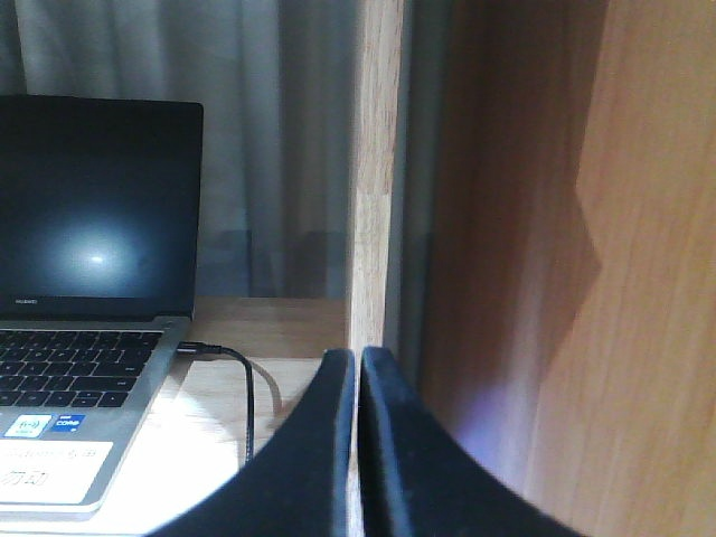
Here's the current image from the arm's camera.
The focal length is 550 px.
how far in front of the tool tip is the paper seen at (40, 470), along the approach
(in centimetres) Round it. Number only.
17
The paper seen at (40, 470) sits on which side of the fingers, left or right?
left
